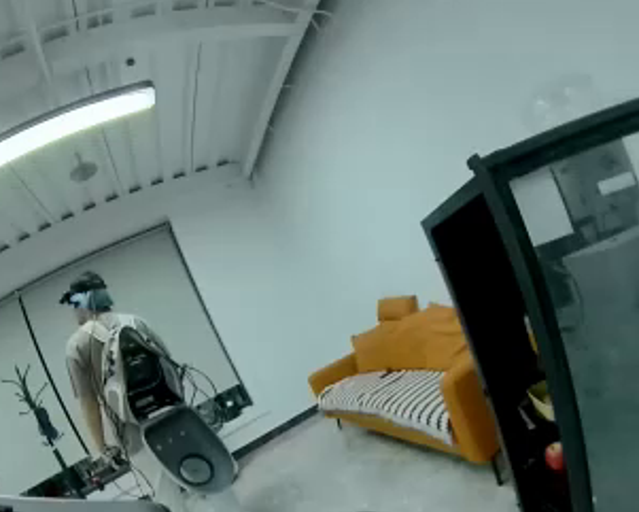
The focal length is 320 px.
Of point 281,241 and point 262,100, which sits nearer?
point 262,100

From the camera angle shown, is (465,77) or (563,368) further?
(465,77)

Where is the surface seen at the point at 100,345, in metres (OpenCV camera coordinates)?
(-0.967, 0.331, 1.245)

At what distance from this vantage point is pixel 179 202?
352.1cm

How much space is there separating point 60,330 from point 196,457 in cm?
260.7

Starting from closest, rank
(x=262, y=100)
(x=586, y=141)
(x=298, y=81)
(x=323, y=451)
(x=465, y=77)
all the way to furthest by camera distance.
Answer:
(x=586, y=141) < (x=465, y=77) < (x=323, y=451) < (x=298, y=81) < (x=262, y=100)

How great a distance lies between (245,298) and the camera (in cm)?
338.0

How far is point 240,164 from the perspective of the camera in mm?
3859

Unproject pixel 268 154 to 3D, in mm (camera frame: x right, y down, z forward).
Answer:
(-498, -1009, 3273)

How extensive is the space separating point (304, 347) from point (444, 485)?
2.322 metres

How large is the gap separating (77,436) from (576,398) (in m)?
3.886

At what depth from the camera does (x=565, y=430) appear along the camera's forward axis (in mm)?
395

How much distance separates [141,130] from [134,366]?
83.21 inches

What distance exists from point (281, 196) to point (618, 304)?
10.113 feet

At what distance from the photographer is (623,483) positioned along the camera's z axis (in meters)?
0.338

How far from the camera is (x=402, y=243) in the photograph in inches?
77.07

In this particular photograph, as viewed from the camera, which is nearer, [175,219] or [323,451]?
[323,451]

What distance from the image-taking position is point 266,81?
2679 millimetres

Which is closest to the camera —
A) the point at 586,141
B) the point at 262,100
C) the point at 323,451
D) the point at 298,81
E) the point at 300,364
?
the point at 586,141

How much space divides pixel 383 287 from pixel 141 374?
1.600 metres

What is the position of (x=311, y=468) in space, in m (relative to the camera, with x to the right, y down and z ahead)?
(-0.083, 1.422, 1.855)

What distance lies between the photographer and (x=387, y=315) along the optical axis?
7.154 ft

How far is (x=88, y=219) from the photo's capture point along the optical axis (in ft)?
10.224
